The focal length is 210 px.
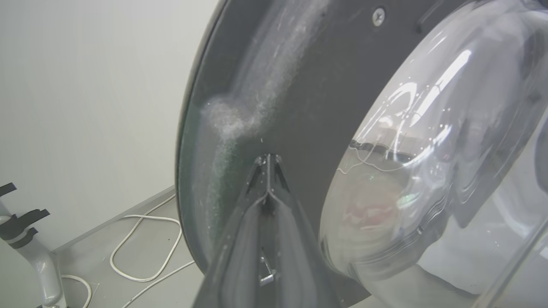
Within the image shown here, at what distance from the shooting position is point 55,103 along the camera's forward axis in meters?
0.536

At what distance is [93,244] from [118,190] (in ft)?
0.702

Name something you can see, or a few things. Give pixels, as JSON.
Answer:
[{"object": "bowl", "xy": [428, 171]}]

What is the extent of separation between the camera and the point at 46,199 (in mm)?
607

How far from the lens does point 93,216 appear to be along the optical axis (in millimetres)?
748

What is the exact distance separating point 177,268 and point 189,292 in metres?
0.094

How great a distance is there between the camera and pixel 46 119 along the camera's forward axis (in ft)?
1.757

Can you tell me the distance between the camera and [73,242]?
74.0 cm

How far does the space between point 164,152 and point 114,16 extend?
0.459m

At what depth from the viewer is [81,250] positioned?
0.722 metres

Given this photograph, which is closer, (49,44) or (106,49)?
(49,44)

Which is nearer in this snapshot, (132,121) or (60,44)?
(60,44)

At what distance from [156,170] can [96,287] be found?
0.407 meters

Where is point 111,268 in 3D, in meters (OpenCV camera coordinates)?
(-0.522, 0.393, 0.659)

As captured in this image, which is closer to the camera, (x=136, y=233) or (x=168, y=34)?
(x=168, y=34)

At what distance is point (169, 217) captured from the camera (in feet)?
2.765

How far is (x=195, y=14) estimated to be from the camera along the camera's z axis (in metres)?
0.637

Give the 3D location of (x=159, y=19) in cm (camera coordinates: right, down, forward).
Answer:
(-32.9, -37.3, 60.1)
